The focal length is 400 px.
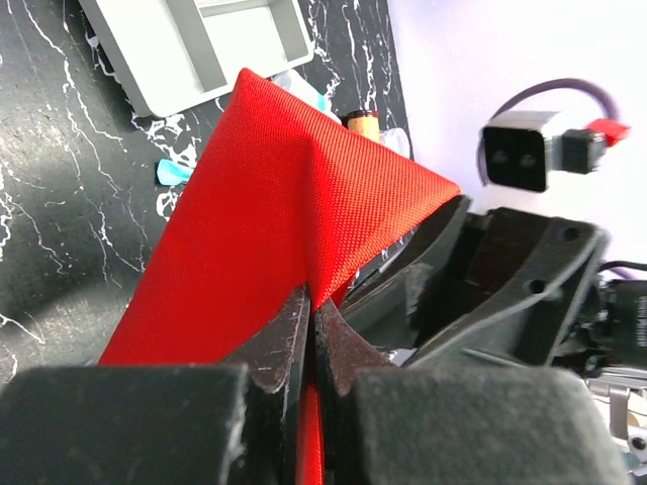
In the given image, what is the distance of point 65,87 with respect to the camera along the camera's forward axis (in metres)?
0.286

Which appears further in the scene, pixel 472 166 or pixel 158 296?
pixel 472 166

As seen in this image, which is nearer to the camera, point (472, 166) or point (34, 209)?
point (34, 209)

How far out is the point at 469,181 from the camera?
764 millimetres

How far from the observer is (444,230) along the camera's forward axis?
0.754 feet

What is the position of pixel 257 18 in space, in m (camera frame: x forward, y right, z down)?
(0.435, -0.065, -0.251)

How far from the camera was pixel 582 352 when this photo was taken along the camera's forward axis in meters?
0.257

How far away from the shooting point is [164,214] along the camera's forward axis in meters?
0.349

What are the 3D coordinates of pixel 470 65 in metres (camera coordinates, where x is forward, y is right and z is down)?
(0.677, 0.266, -0.311)

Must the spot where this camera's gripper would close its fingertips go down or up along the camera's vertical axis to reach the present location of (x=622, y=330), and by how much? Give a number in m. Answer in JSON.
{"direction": "down", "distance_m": 0.032}

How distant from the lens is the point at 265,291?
0.520ft

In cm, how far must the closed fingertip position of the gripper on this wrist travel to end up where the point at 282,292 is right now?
1.2

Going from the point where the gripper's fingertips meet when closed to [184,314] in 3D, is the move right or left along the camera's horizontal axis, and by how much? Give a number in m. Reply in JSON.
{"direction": "left", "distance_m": 0.056}

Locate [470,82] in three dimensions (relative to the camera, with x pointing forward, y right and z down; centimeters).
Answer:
(68.8, 27.0, -28.5)

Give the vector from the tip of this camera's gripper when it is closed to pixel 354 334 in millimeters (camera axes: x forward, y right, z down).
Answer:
(-52, 11, 3)

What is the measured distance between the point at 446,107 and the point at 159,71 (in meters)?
0.548

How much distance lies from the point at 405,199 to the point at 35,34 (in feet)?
0.956

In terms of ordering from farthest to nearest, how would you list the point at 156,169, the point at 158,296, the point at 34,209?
1. the point at 156,169
2. the point at 34,209
3. the point at 158,296

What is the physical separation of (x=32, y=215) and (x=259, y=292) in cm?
20.9

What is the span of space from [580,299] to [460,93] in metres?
0.608

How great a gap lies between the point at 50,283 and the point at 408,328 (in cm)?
24.9

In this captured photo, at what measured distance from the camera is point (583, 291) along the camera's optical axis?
0.627 feet

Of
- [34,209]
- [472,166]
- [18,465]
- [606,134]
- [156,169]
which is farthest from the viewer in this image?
[472,166]

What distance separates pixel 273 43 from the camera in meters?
0.454

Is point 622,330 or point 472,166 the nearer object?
point 622,330

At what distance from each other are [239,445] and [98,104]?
1.108 ft

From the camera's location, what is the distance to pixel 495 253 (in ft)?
0.744
